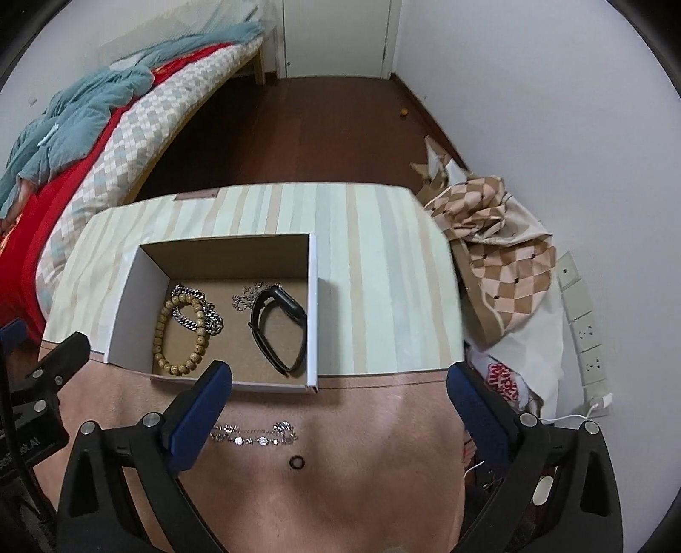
The depth of the spot at pixel x=222, y=286 is 25.1 centimetres.
Measured in 3D, the distance from the spot at pixel x=312, y=282 to the spot at pixel x=222, y=286 is 12.3 centimetres.
Seen from the camera, the spot at pixel x=312, y=282 lies at a depth of 18.0 centimetres.
The depth of the spot at pixel x=393, y=253 is 27.6 centimetres.
The depth of the spot at pixel x=426, y=204 is 65.6 centimetres.
